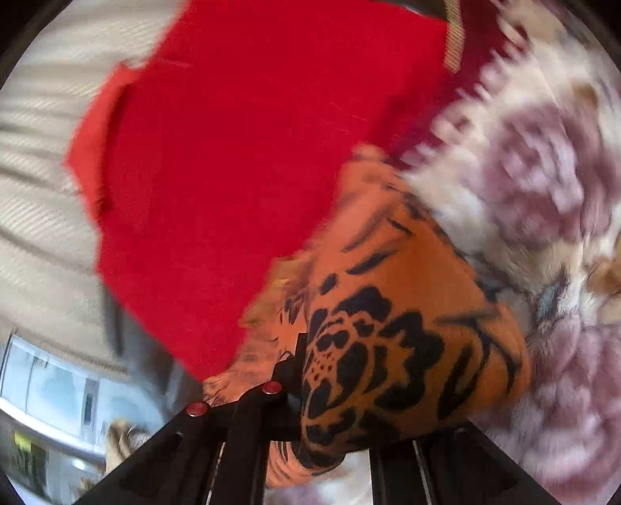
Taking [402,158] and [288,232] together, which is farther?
[288,232]

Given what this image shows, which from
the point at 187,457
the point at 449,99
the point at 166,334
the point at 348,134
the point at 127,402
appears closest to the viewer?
the point at 187,457

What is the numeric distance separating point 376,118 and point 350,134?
0.046 metres

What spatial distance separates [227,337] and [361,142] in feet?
1.463

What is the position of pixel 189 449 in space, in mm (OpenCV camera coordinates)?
(-35, 56, 48)

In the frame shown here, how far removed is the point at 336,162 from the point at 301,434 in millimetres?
349

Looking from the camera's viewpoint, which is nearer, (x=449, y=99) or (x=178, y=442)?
(x=178, y=442)

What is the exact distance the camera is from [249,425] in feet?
0.203

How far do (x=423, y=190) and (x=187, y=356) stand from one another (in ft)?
1.935

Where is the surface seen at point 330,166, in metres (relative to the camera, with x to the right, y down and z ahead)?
(0.029, -0.131, 0.357)

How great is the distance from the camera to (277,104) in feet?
1.074

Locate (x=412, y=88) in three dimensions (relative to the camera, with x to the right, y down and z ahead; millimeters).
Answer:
(149, -247, 283)

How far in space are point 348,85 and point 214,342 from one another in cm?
54.9

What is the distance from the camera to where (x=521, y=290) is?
0.119m

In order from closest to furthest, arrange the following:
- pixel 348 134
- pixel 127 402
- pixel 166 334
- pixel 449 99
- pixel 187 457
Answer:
pixel 187 457 → pixel 449 99 → pixel 348 134 → pixel 166 334 → pixel 127 402

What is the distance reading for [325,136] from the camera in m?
0.340

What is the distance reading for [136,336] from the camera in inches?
28.59

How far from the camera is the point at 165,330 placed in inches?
19.78

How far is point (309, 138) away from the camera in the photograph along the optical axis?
0.345 m

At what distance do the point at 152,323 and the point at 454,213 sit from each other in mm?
643

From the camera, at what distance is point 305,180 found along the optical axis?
1.221ft

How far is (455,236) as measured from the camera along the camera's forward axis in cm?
17.7

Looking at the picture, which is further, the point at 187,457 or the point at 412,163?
the point at 412,163
